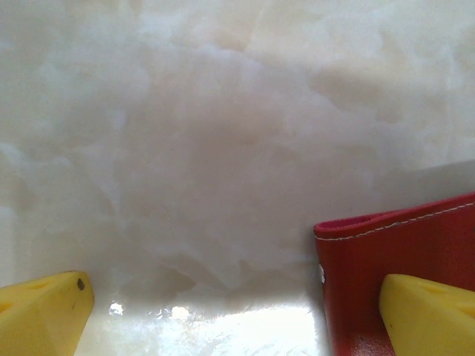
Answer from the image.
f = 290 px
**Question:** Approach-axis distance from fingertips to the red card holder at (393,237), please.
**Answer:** 0.2 inches

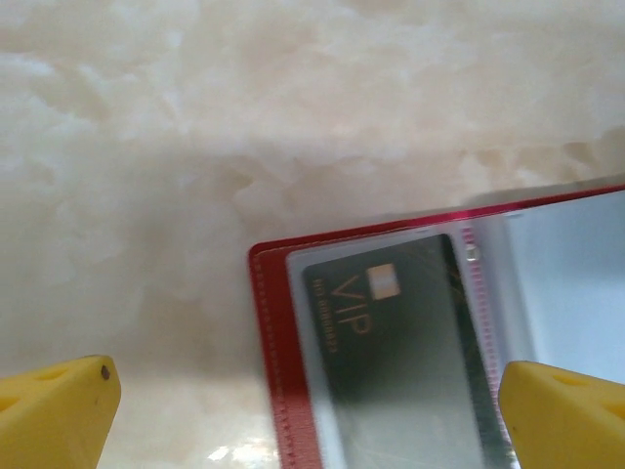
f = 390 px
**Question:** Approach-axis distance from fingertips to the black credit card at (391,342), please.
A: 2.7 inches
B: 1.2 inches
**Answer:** B

